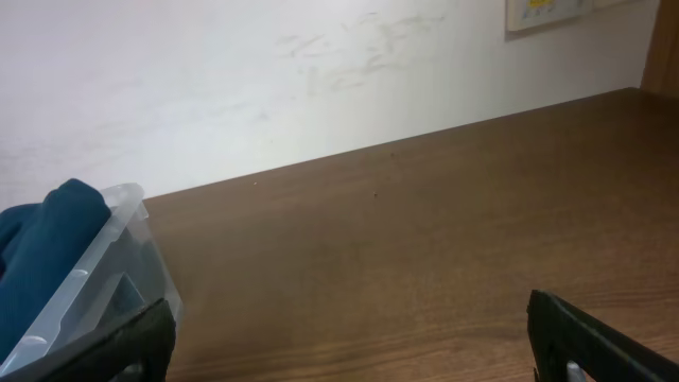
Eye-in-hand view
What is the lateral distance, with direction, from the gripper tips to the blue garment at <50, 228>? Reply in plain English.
It's 18.6cm to the left.
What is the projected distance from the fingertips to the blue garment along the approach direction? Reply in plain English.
11.8cm along the approach axis.
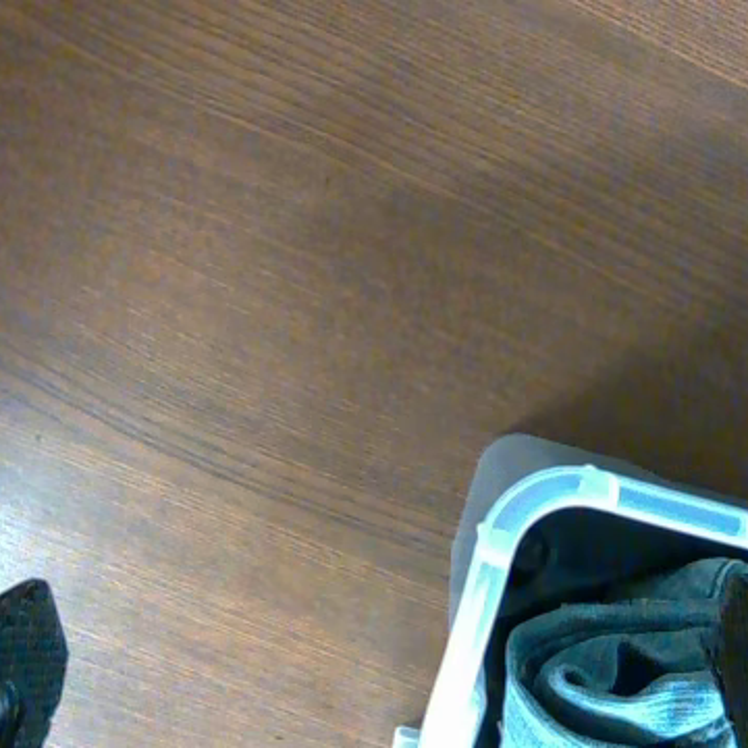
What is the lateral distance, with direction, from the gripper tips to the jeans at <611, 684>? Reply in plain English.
It's 6.9cm to the right.
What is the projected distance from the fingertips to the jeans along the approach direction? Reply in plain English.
7.8cm along the approach axis.
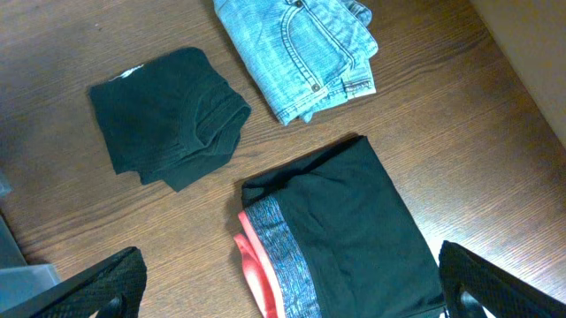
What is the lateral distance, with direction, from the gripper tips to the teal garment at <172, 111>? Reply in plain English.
It's 12.9cm to the left.
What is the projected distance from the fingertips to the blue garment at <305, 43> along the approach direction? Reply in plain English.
30.8cm along the approach axis.
